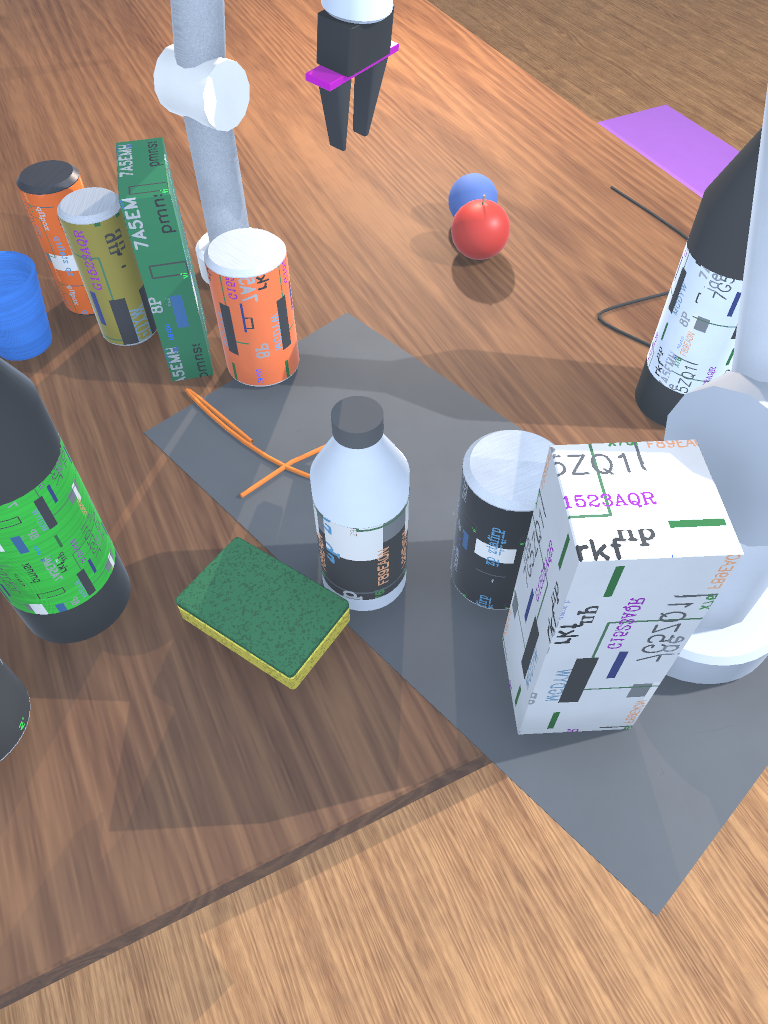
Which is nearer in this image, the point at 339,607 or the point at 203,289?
the point at 339,607

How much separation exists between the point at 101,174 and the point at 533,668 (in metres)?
0.82

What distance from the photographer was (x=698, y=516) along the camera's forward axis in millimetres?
342

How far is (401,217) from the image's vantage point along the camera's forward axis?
855 mm

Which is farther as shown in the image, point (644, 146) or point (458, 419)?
point (644, 146)

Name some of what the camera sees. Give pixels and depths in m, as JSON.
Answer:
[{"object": "can", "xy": [107, 264], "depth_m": 0.647}, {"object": "sponge", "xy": [264, 611], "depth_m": 0.512}]

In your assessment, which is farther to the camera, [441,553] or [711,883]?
[711,883]

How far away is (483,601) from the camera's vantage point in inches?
20.91

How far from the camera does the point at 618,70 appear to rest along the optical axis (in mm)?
2737

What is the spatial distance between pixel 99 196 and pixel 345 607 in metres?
0.41

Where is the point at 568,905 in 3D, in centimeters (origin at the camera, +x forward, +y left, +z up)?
(106.6, -26.0, -55.4)

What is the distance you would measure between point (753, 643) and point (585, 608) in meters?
0.19

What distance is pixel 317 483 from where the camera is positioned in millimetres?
457

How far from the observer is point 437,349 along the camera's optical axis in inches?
28.17

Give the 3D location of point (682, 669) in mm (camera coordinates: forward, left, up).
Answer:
(492, -194, -102)

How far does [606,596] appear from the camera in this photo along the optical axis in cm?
35.3

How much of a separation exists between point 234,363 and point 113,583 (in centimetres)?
23.8

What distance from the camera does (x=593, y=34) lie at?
2.94 metres
